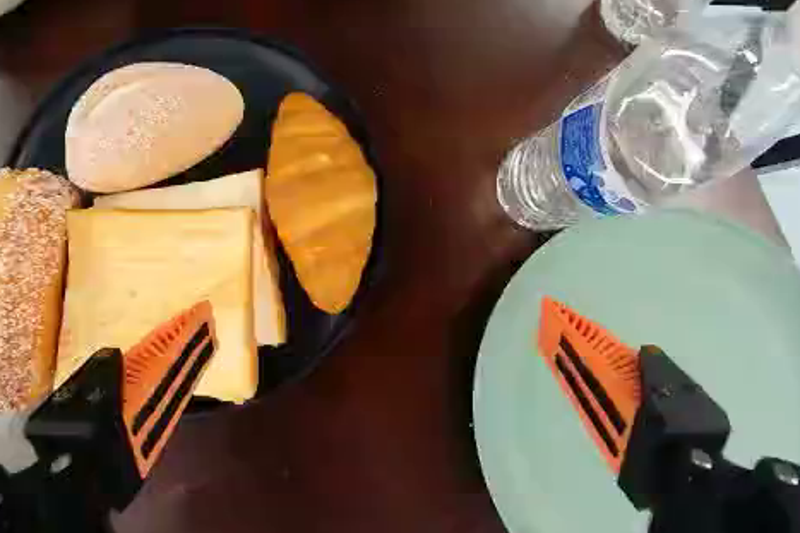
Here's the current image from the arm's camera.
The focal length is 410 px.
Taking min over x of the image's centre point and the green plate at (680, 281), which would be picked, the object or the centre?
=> the centre
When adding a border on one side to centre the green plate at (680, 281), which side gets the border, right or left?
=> right
